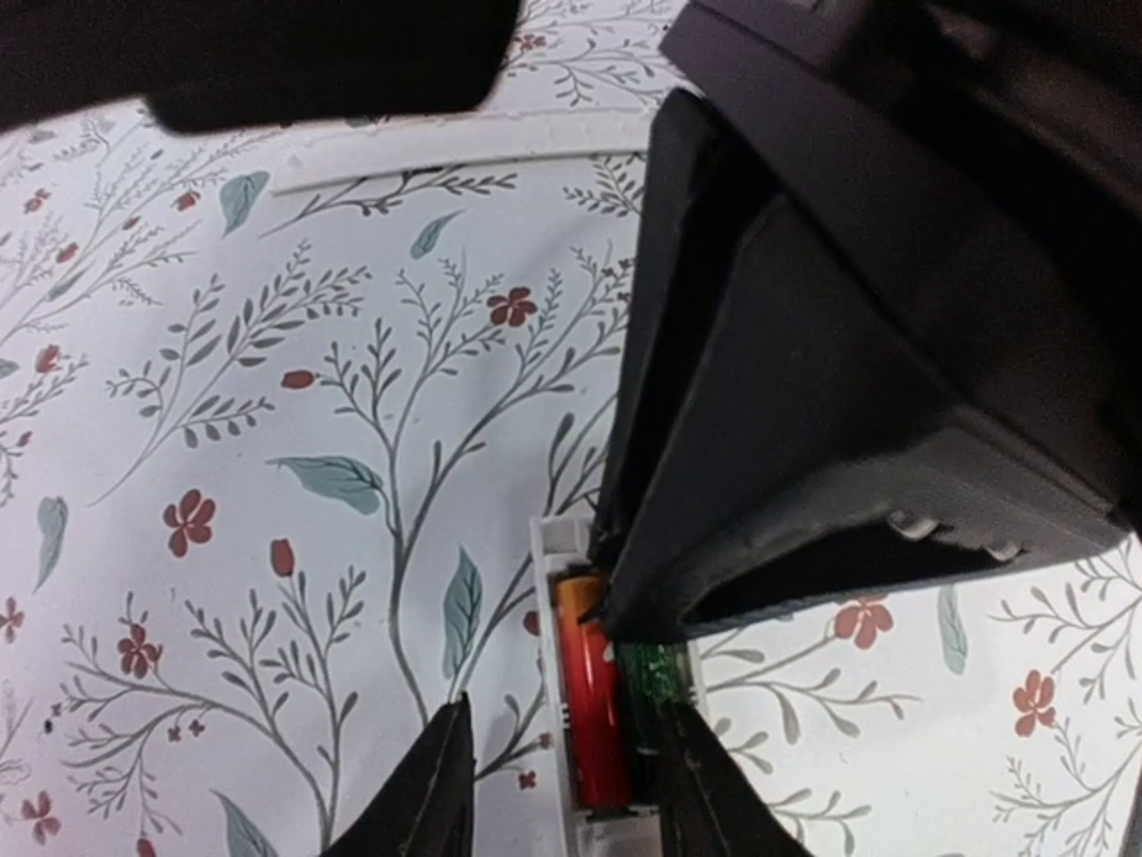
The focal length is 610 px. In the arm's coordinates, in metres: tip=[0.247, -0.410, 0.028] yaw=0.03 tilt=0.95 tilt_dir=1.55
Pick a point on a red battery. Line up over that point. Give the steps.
Red battery: at (593, 691)
Going straight down, the gripper lands at: (565, 728)
Error right in the picture ≈ 0.005 m
Error up in the picture ≈ 0.007 m
Picture right, in the arm's axes = (cos(yaw), sin(yaw)) = (cos(0.03), sin(0.03)) = (1.000, 0.030)
Picture up, in the arm's axes = (-sin(yaw), cos(yaw)) = (-0.030, 1.000)
Move = error right × picture right + error up × picture up = 0.005 × (1.000, 0.030) + 0.007 × (-0.030, 1.000) = (0.005, 0.007) m
Goal = tip + move = (0.247, -0.410) + (0.005, 0.007) = (0.252, -0.403) m
Length of the move = √(0.005² + 0.007²) = 0.009 m
Lined up before the move (within 0.02 m)? 0.009 < 0.02, so yes
